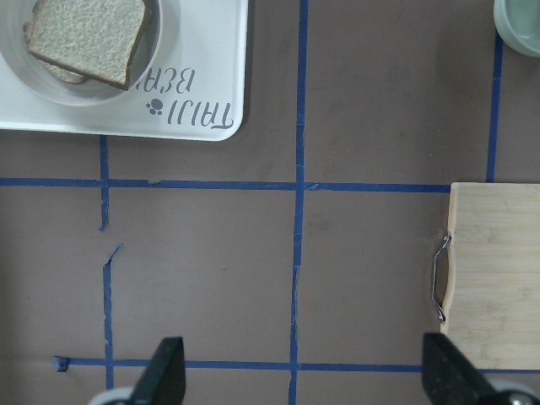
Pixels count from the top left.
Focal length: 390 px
Would moving the gripper 0.4 meters in its pointing direction leave it still before the bread located at [89, 38]? Reply YES or NO.
NO
Which way must you shift to be aligned with the bread located at [89, 38]: left or right?
Left
Vertically, in the tool's frame, how far is it from the tool tip's line to the bread located at [89, 38]?
0.204 meters up
